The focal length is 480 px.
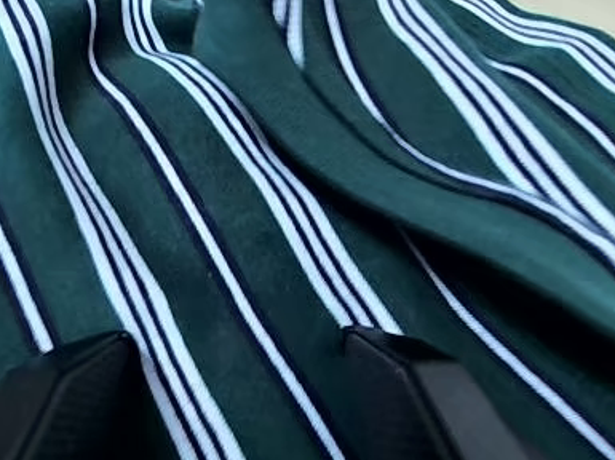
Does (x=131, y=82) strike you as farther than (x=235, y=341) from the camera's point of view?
Yes

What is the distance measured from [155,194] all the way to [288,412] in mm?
58

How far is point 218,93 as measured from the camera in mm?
127

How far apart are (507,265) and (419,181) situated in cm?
2.9

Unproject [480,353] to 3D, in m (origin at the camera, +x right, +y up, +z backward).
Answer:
(0.036, -0.026, -0.104)

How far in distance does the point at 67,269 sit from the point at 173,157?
0.118 ft

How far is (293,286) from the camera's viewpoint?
0.105m

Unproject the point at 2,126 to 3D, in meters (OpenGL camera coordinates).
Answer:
(-0.071, 0.024, -0.110)

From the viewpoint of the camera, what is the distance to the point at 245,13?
0.479 feet

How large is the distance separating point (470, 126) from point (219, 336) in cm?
8.5

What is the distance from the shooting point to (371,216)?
0.116 m

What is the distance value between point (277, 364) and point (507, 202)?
0.069 metres

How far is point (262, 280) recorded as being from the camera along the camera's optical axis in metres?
0.105

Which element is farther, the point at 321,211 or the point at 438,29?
the point at 438,29

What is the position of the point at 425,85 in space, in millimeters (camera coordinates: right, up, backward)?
(32, 39, -142)

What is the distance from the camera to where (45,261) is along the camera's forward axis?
0.323ft

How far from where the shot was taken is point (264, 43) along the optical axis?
0.142m

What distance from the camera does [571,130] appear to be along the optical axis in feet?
0.461

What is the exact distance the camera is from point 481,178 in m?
0.125
